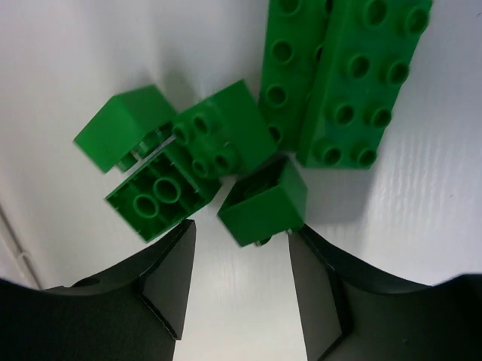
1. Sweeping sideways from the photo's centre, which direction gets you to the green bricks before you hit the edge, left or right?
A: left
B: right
B
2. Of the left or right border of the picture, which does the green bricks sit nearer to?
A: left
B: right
B
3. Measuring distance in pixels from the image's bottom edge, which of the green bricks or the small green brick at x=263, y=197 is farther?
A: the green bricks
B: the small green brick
A
